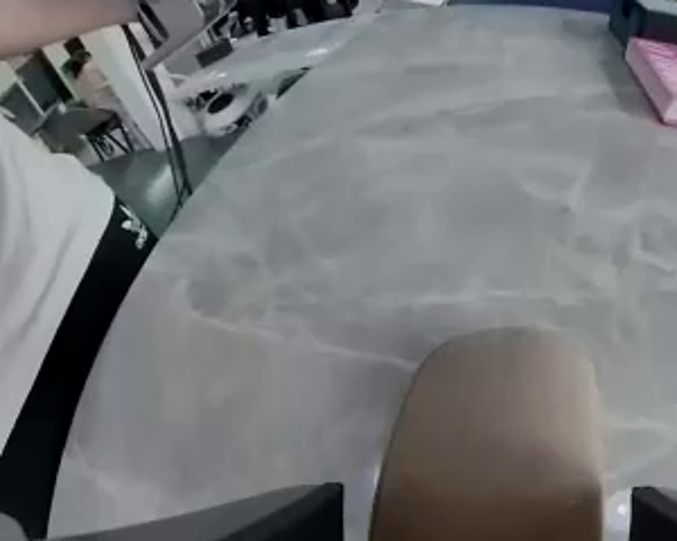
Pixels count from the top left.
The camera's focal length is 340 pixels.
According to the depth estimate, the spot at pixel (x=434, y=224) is 22 centimeters from the camera.
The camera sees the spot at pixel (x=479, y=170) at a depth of 23 centimeters.
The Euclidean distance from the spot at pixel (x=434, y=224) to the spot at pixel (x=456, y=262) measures 3 centimeters.
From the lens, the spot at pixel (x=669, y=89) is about 20 centimeters away.
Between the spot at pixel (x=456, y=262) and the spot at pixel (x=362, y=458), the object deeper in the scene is the spot at pixel (x=456, y=262).
